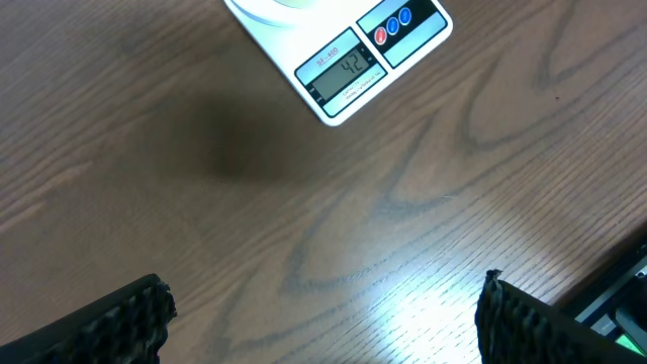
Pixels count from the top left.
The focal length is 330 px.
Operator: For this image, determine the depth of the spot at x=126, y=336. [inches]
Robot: I'd estimate 3.1 in.
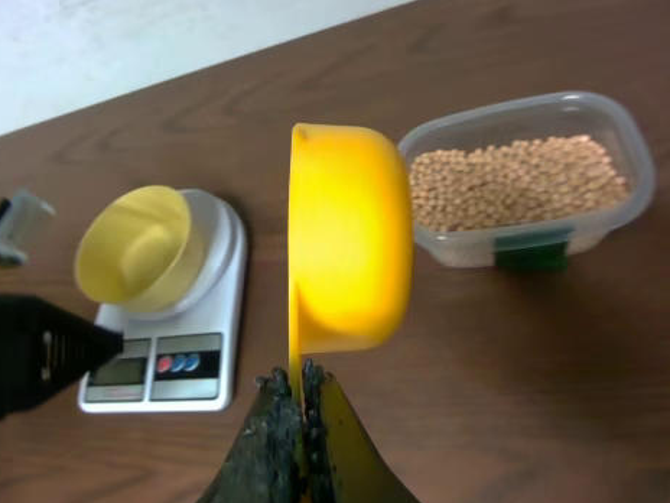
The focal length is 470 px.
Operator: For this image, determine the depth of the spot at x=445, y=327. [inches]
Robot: I'd estimate 14.4 in.
